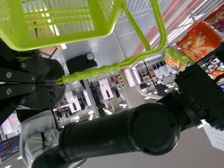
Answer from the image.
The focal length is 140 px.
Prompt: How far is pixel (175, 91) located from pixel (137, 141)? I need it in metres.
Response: 0.110 metres

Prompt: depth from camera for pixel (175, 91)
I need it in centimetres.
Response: 24.1 centimetres

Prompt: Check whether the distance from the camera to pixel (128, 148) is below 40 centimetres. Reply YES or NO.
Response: YES

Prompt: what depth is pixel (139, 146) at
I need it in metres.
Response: 0.198 metres

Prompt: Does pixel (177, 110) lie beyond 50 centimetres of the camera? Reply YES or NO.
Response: NO

